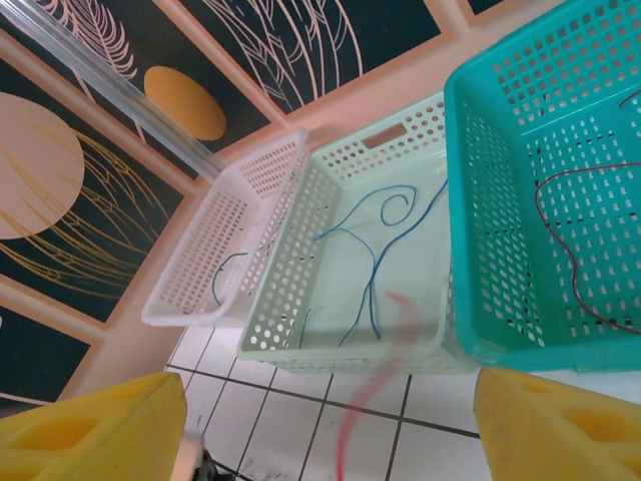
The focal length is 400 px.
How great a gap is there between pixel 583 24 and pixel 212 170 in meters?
0.727

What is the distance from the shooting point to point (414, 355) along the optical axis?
0.296 metres

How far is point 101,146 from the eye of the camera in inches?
30.02

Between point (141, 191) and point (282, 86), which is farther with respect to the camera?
point (141, 191)

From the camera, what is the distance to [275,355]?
400 mm

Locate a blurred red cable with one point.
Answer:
(377, 382)

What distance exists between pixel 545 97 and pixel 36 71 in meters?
0.815

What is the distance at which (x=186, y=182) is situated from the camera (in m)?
0.879

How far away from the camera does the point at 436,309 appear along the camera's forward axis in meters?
0.402

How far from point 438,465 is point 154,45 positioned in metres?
0.737

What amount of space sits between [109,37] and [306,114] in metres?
0.377

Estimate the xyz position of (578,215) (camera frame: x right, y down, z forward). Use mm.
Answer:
(235, -26, 357)

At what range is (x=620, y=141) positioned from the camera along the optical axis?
37.0cm

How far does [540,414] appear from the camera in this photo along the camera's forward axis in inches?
2.64

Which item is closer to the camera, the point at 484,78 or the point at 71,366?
the point at 484,78

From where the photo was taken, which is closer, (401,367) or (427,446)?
(427,446)

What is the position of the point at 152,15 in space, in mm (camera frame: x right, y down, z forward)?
(-266, -364, 622)

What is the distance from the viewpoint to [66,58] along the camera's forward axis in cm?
72.6
